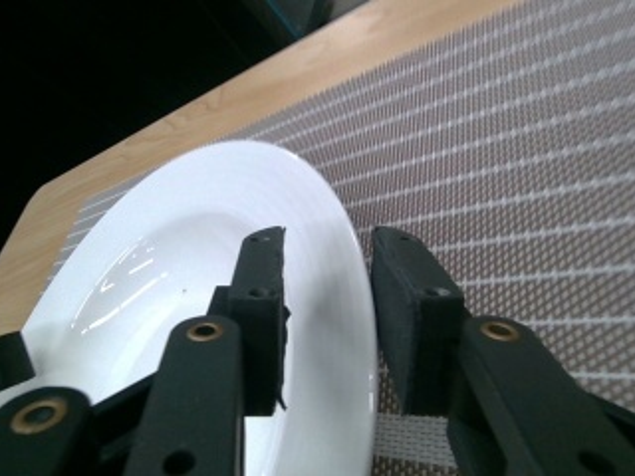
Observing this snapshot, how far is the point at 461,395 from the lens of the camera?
0.071m

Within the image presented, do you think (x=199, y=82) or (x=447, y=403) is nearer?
(x=447, y=403)

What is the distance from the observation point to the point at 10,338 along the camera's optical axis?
18.2 cm

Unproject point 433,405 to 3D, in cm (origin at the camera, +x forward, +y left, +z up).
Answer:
(7.7, -2.0, -2.9)

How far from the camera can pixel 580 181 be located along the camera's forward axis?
12.2 centimetres

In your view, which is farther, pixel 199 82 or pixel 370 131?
pixel 199 82

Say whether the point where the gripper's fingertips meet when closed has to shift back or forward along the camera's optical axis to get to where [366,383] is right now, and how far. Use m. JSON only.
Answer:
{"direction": "back", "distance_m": 0.035}

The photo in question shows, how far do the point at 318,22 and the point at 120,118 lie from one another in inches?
29.57

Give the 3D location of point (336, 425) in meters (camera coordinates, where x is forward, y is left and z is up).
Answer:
(0.079, -0.003, -0.034)

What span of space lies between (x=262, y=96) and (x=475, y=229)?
0.555ft

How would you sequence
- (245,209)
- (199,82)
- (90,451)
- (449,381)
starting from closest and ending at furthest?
(90,451)
(449,381)
(245,209)
(199,82)

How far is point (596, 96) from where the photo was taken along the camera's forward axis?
131mm

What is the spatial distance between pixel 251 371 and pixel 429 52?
16.2 cm

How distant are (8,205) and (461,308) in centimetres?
128.0

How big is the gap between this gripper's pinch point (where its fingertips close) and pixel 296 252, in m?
0.008

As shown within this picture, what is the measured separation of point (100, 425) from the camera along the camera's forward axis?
0.060 metres

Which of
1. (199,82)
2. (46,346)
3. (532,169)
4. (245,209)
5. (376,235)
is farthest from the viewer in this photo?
(199,82)

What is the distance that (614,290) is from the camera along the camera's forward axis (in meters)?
0.105

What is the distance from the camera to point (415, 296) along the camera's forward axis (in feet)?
0.241

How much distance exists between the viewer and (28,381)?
0.645ft

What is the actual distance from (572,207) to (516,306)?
1.23 inches

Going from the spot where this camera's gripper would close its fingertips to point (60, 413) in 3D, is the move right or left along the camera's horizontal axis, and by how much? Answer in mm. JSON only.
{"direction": "left", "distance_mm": 35}

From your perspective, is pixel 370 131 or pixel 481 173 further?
pixel 370 131

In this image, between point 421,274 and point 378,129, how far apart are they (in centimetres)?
11.4

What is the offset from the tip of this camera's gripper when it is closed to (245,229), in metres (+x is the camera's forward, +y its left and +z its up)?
(0.045, 0.029, 0.010)

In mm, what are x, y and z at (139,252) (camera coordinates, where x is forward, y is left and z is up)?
(197, 83, -7)

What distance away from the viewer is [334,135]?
0.198 meters
